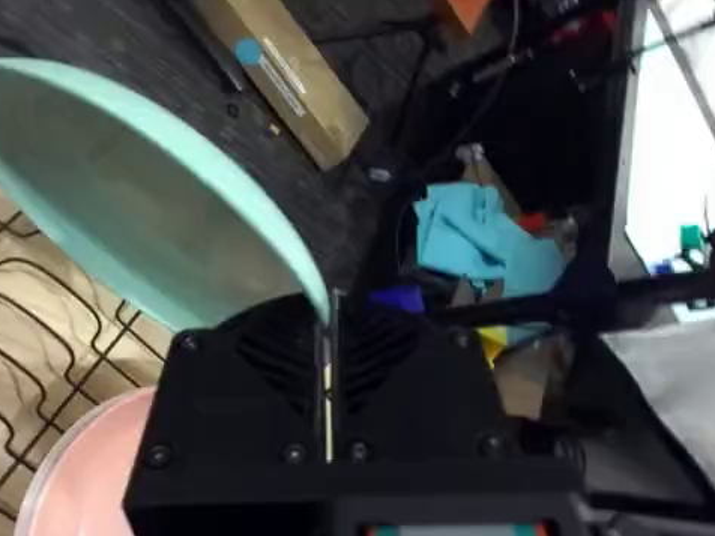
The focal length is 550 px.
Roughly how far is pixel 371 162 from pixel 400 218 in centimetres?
30.5

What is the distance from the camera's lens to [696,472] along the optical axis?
1.434 m

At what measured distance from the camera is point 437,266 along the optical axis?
1.684m

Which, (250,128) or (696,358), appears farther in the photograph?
(250,128)

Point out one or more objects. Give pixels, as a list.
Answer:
- plate (119, 222)

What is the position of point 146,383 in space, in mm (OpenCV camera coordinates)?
(-158, 87, 405)

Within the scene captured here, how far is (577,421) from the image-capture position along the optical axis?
1938 millimetres

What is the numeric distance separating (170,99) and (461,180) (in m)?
1.087

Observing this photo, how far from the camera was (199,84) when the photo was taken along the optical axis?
155.6 centimetres

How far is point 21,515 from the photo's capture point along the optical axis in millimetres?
298

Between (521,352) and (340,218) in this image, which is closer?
(521,352)

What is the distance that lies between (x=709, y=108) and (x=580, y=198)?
544mm

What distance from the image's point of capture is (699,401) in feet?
3.979

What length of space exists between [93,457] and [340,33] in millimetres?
1974

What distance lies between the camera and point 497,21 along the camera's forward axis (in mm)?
2978

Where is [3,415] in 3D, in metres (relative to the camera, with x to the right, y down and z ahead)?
(-0.231, 0.097, 0.346)

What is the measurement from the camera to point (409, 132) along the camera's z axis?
7.327 ft
